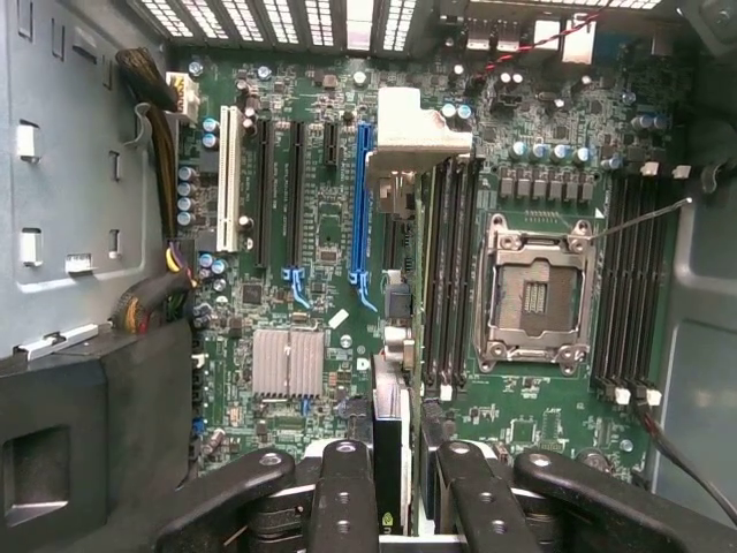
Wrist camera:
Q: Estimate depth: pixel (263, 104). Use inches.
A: ~10.9 in
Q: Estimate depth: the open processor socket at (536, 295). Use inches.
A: ~11.5 in
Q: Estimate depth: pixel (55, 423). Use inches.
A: ~6.4 in
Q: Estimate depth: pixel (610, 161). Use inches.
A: ~11.1 in
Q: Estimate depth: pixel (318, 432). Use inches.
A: ~11.8 in
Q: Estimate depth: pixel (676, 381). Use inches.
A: ~11.4 in
